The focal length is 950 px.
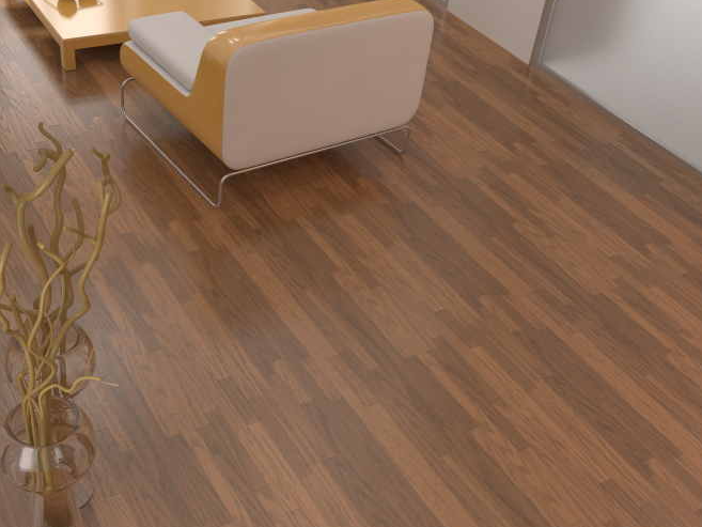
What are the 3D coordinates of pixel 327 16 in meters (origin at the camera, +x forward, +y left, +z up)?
(3.35, 0.08, 0.86)

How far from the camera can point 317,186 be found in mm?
3703

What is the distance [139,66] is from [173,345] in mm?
1314

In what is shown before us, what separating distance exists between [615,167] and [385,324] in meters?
1.56

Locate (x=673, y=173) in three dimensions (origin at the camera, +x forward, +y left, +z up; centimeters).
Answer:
(412, -137, 38)

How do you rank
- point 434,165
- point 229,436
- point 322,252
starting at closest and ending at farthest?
1. point 229,436
2. point 322,252
3. point 434,165

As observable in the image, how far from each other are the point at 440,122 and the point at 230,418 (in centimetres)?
203

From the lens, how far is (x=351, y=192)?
369 centimetres

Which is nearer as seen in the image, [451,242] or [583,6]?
[451,242]

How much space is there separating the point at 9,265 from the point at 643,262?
226 centimetres

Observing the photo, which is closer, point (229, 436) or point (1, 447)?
point (1, 447)

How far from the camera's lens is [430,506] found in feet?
8.27

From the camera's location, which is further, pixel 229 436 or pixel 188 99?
pixel 188 99

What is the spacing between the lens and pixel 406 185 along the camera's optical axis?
3.79m

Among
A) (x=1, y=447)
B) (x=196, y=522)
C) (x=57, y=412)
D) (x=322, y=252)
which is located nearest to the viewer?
(x=1, y=447)

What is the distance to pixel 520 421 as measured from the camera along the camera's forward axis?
2818mm

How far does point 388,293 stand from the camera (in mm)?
3225

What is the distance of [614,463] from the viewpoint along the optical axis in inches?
108

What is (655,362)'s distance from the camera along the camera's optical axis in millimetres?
3109

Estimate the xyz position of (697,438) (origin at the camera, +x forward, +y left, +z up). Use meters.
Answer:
(2.85, -1.03, -0.52)

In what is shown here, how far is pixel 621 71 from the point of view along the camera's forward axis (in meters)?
4.36

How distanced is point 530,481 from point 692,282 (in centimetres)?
125

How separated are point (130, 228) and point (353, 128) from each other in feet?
3.06
